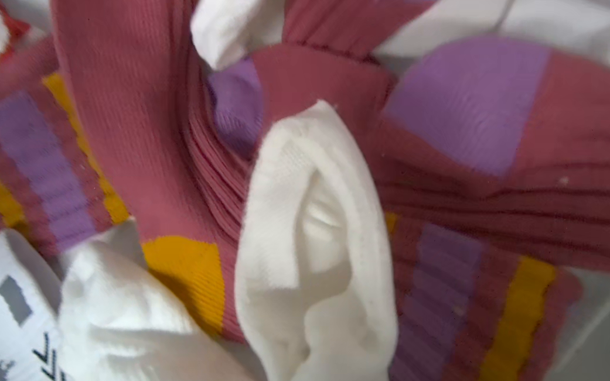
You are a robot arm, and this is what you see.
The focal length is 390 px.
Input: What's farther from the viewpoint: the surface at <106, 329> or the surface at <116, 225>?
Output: the surface at <116, 225>
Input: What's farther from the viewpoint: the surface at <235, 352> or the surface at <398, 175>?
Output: the surface at <235, 352>
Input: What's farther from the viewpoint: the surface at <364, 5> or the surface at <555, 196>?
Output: the surface at <364, 5>
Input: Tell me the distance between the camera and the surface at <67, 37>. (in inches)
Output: 6.1 inches
